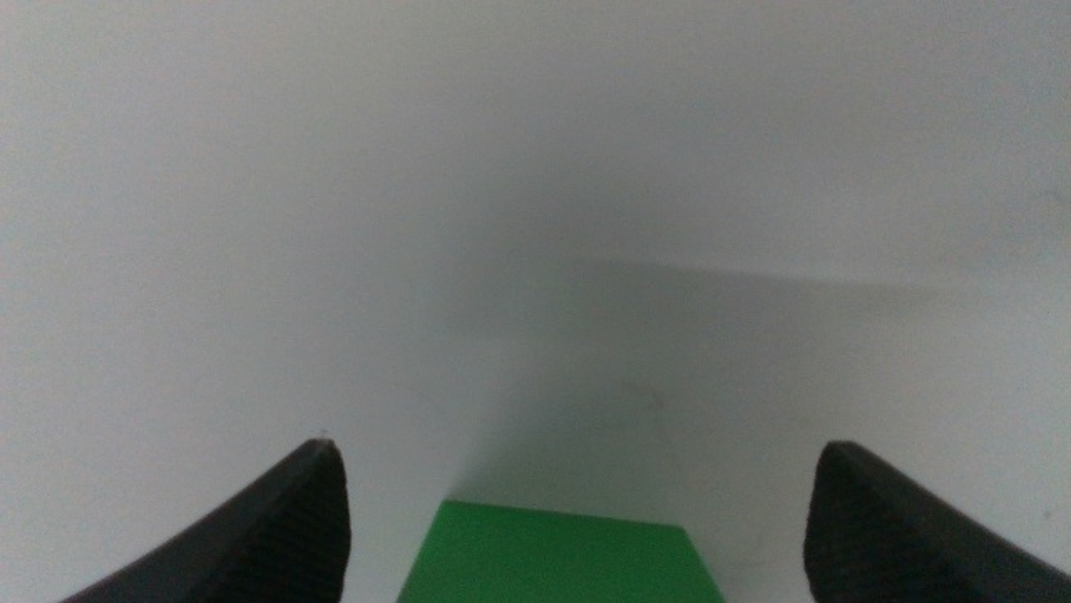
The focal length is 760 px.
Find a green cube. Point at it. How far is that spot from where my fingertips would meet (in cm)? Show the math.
Where the fingertips would meet: at (577, 501), depth ≈ 11.9 cm
Green cube: at (568, 563), depth ≈ 14.4 cm
Ahead = object depth − fingertip depth = 14.4 − 11.9 = 2.5 cm
Right of the fingertips ≈ 0.0 cm
Down from the fingertips ≈ 1.8 cm
Straight-line distance = √(ahead² + right² + down²) = √(2.5² + 0.0² + 1.8²) = 3.1 cm
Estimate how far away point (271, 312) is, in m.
0.145
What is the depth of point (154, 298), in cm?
14.5
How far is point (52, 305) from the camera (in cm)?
14.5
